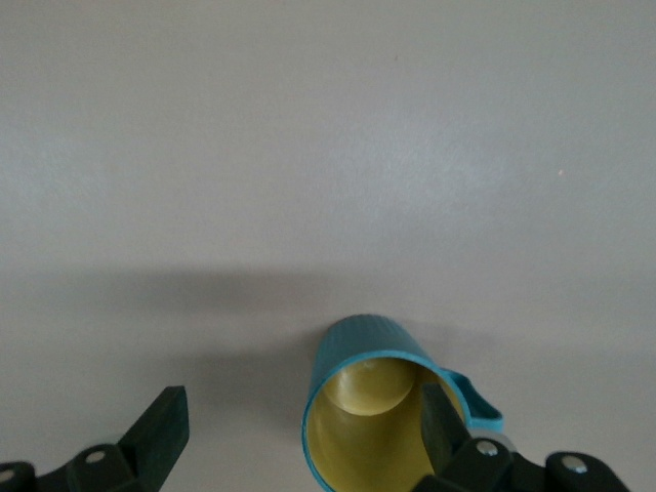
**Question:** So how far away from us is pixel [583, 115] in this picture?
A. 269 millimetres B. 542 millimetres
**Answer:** A

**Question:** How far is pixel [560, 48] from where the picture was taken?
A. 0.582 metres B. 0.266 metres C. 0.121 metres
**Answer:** B

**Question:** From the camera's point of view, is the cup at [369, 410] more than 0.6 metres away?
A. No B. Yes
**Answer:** A

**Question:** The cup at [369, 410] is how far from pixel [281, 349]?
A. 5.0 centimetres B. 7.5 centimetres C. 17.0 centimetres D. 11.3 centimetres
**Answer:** B

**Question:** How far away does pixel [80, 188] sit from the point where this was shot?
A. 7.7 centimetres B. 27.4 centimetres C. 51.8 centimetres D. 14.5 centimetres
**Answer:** B

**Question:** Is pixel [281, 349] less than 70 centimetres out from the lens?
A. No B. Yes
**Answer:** B

